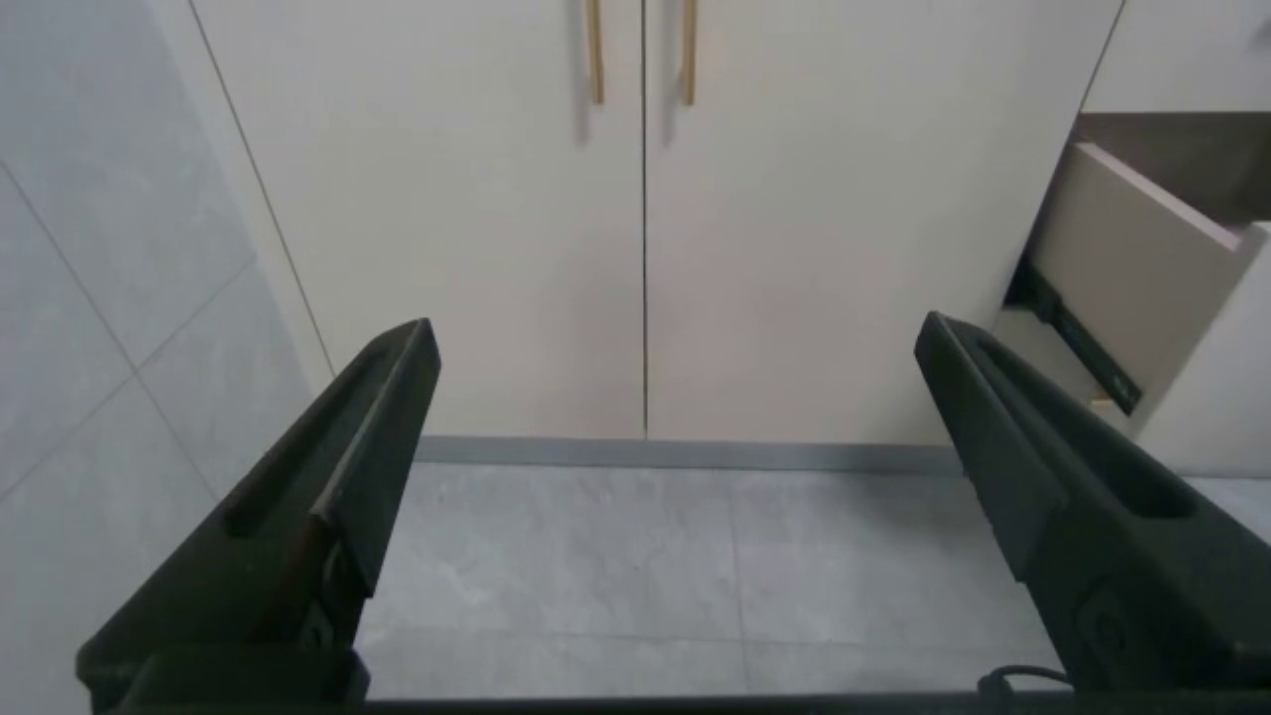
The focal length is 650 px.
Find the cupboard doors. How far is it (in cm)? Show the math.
Position in the image: (636, 199)
Opposite edges: (277, 219), (642, 219)
Apparent size = 642 − 277 = 365 px
Actual size ≈ 39.5 cm
Depth = focal length × actual size / apparent size = 650 × 39.5 / 365 = 70.3 cm
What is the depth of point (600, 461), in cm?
103.9
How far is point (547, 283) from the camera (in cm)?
75.0
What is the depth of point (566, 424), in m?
0.901
